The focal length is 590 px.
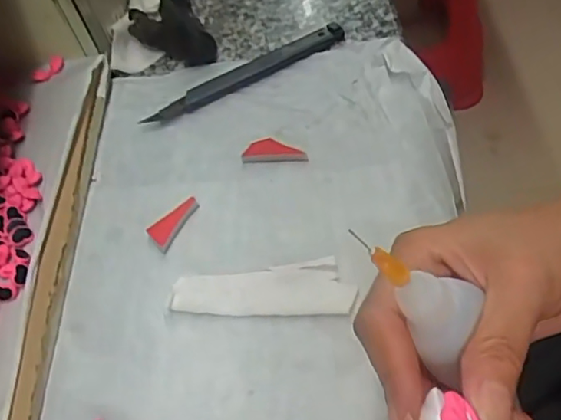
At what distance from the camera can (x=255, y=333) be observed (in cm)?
28.8

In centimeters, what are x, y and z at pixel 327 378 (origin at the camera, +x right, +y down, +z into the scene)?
(2.1, 7.6, 26.7)

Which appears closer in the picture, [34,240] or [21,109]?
[34,240]

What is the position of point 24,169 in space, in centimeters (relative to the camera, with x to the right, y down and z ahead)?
(-14.8, -2.3, 35.2)

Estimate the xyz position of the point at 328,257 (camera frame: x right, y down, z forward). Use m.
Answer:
(0.025, 0.024, 0.304)

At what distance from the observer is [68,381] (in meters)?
0.29

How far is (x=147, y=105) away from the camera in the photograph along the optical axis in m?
0.40

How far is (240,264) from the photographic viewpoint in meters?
0.31

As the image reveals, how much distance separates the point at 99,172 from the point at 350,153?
6.11 inches

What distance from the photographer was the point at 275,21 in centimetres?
44.6

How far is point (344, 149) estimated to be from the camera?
0.35 meters

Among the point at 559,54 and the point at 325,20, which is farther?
the point at 559,54

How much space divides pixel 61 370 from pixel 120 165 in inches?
5.30

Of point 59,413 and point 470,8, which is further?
point 470,8

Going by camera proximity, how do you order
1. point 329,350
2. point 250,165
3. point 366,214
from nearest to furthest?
point 329,350, point 366,214, point 250,165

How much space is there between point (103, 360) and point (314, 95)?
8.06 inches

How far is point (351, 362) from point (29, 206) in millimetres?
197

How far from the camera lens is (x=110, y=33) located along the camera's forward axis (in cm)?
42.6

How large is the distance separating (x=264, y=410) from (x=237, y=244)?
0.308 feet

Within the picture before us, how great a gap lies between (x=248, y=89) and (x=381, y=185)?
0.12 m

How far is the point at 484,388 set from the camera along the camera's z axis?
176mm

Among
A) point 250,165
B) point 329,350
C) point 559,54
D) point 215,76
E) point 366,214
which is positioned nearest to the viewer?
point 329,350

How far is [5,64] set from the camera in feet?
1.32
